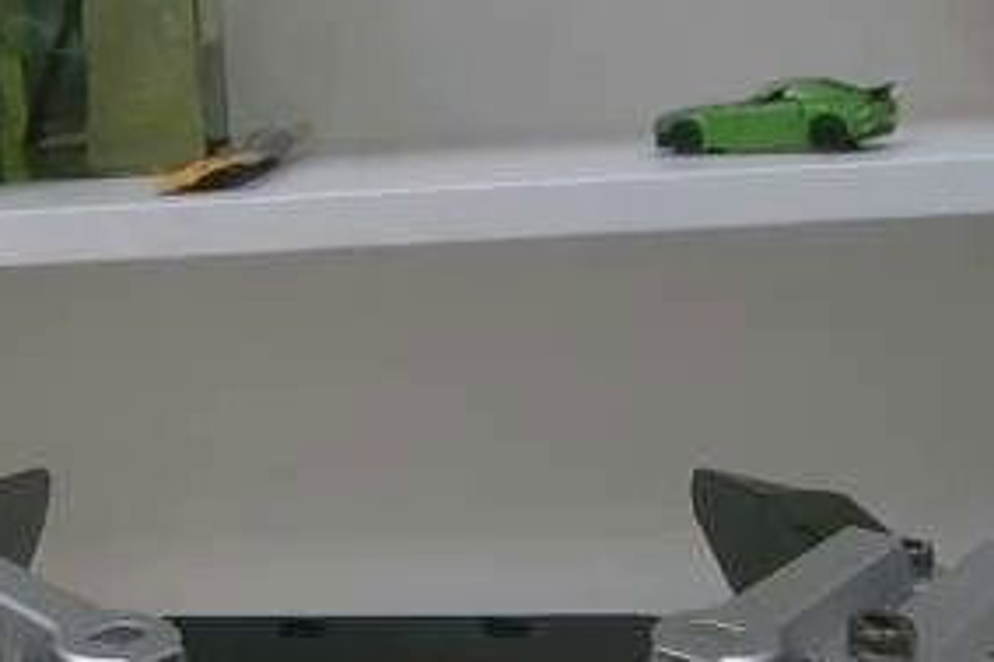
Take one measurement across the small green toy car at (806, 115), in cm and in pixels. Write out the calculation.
True size ≈ 8.1 cm
Opposite edges: (655, 120), (897, 113)
Size in the image = √((897 - 655)² + (120 - 113)²) = 242 px
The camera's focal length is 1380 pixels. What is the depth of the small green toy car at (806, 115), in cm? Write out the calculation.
Depth = focal length · true size / size in the image = 1380 · 8.1 / 242 = 46.2 cm
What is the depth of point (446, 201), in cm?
44.4
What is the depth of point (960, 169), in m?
0.43
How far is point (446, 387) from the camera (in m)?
0.69
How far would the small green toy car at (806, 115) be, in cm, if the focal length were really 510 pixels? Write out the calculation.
Depth = focal length · true size / size in the image = 510 · 8.1 / 242 = 17.1 cm
